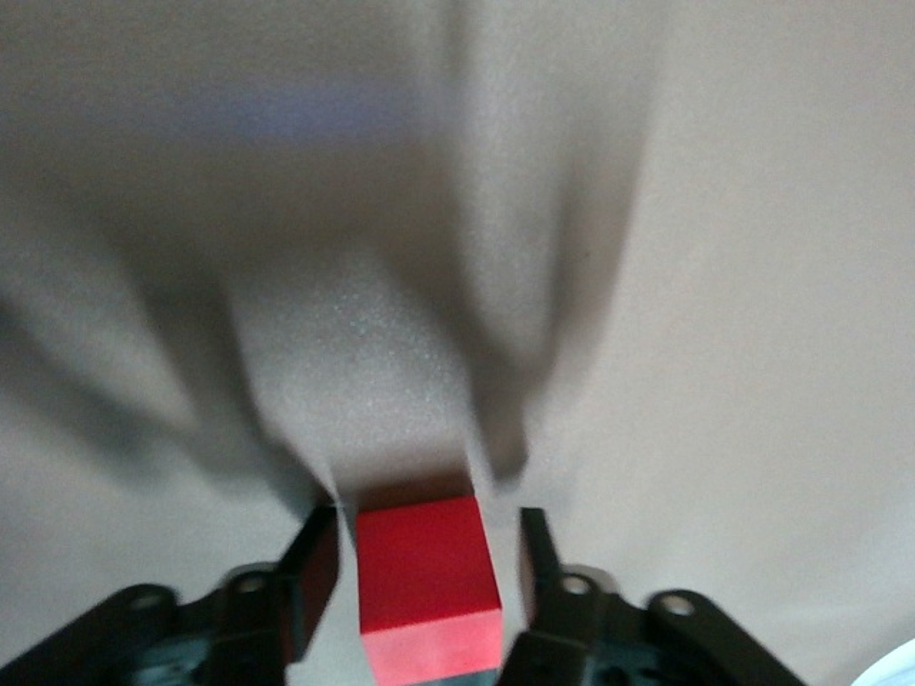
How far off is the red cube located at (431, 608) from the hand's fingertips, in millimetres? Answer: The red cube located at (431, 608) is 37mm away.
